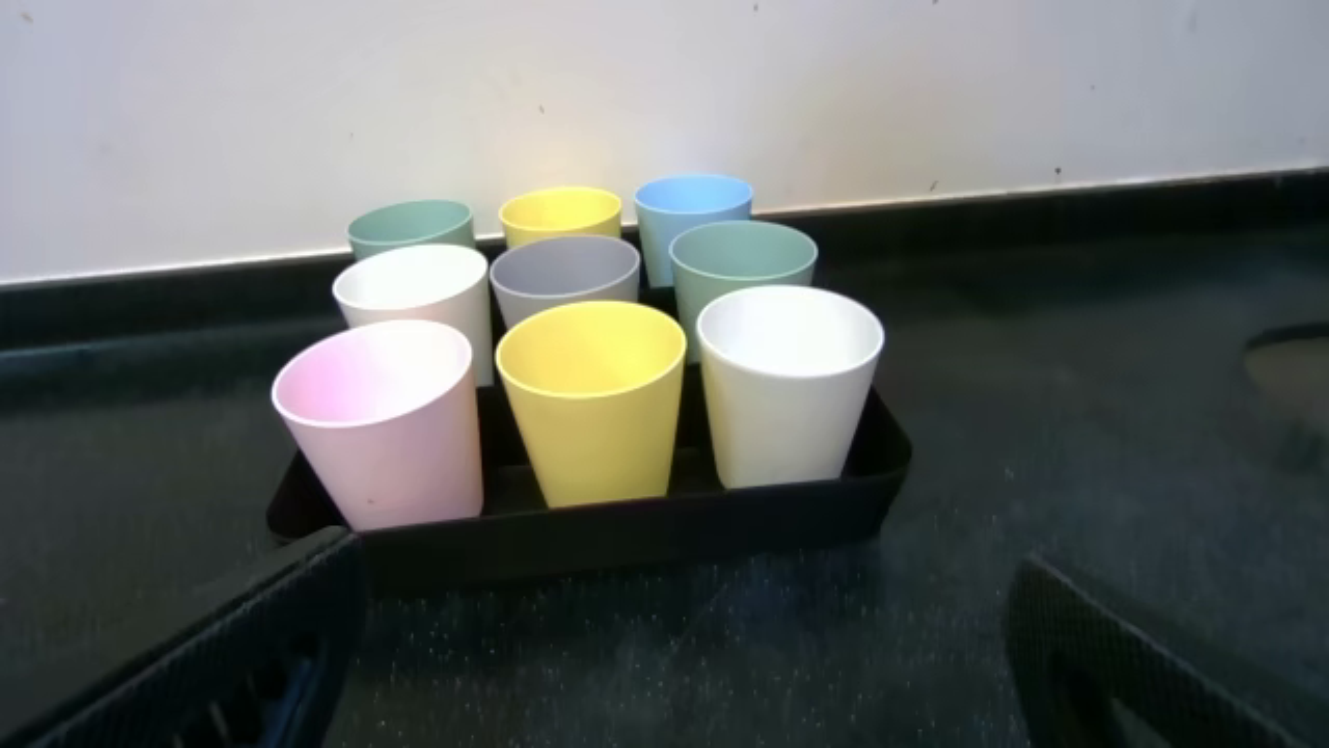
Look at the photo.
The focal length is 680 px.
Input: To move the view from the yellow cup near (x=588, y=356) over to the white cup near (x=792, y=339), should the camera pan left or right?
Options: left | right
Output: right
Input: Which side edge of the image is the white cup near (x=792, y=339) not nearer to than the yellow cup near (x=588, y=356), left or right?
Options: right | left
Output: left
